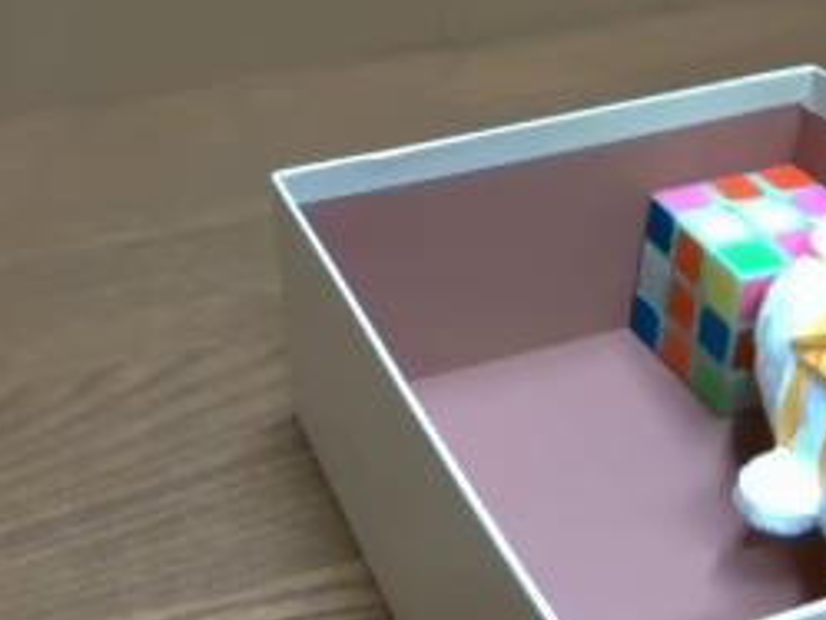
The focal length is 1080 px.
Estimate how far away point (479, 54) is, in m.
0.602
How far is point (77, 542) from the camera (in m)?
0.328
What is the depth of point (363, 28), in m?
0.598
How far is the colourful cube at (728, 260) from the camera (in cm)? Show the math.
Physical span ≈ 7.6 cm
Opposite edges: (666, 362), (786, 167)
Span in pixels = √((786 - 666)² + (362 - 167)²) = 229 px
Distance = focal length · physical span / span in pixels = 1080 · 7.6 / 229 = 35.8 cm
